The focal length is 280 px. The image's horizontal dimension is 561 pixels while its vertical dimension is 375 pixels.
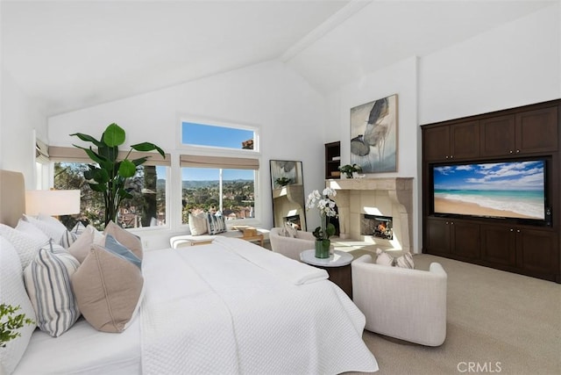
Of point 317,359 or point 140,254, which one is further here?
point 140,254

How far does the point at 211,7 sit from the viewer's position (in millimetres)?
2418

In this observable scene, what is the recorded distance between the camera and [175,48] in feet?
9.62

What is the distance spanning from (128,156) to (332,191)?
3.22 m

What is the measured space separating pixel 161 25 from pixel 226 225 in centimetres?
356

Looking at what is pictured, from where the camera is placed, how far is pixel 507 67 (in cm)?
389

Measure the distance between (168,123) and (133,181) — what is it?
3.67 feet

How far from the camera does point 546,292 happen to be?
123 inches

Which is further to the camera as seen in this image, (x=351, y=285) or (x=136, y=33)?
(x=351, y=285)

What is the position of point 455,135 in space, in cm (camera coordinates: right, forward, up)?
(275, 443, 81)

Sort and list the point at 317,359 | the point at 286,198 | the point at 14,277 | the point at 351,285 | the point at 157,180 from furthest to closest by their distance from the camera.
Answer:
the point at 286,198, the point at 157,180, the point at 351,285, the point at 317,359, the point at 14,277

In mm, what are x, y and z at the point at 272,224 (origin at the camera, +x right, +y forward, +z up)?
(-175, 5922, -773)

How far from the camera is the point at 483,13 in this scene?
385 centimetres

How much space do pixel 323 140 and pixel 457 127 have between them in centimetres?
297

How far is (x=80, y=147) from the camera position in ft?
12.5

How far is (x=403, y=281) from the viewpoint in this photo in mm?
2031

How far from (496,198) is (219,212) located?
14.5 ft

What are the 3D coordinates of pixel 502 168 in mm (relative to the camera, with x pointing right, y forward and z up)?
(3102, 3938, 269)

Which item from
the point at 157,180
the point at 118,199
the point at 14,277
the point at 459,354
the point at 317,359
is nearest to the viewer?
the point at 14,277

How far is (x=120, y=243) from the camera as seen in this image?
2.01m

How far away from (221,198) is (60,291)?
4139 mm

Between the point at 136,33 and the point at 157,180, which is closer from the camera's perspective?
the point at 136,33

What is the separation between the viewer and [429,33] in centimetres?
438
